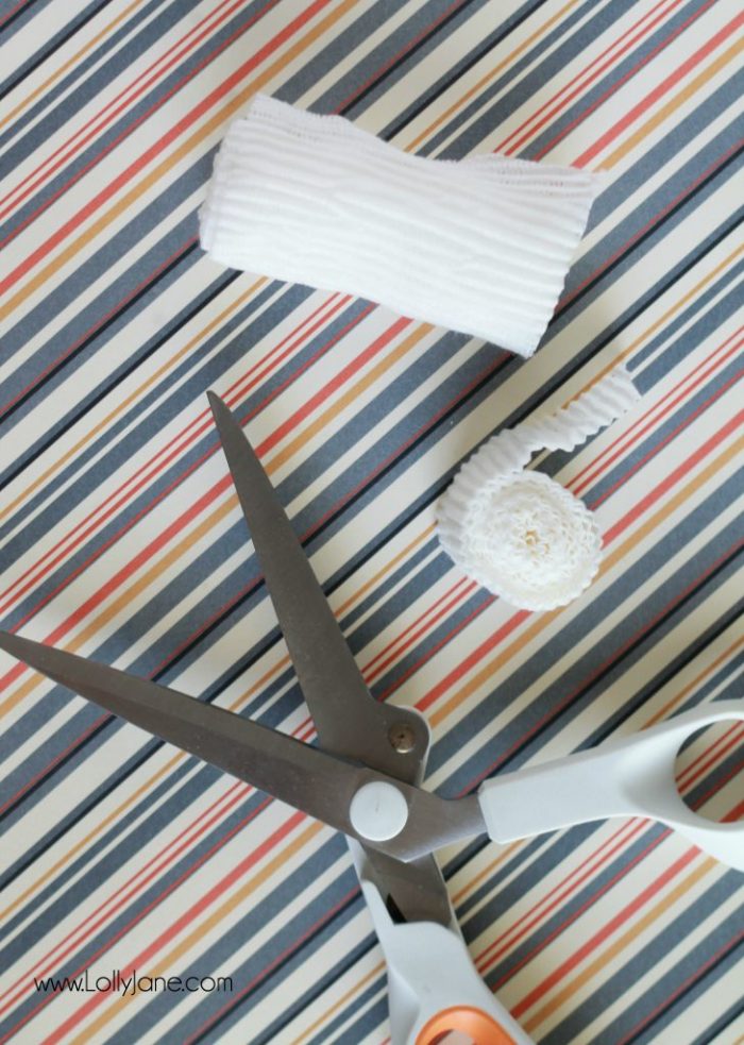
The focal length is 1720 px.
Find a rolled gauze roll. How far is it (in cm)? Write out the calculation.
Pixel: (398, 222)
Edges: (213, 178), (567, 264)
Apparent size = sqrt((567 - 213)^2 + (264 - 178)^2) = 364 px
Physical size ≈ 8.2 cm
Distance from the camera = focal length * physical size / apparent size = 1720 * 8.2 / 364 = 38.7 cm
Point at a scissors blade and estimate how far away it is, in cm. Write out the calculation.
Pixel: (317, 628)
Edges: (208, 395), (400, 778)
Apparent size = sqrt((400 - 208)^2 + (778 - 395)^2) = 428 px
Physical size ≈ 9.6 cm
Distance from the camera = focal length * physical size / apparent size = 1720 * 9.6 / 428 = 38.6 cm
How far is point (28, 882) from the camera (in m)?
0.415
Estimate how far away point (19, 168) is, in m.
0.421
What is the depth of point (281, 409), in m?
0.416
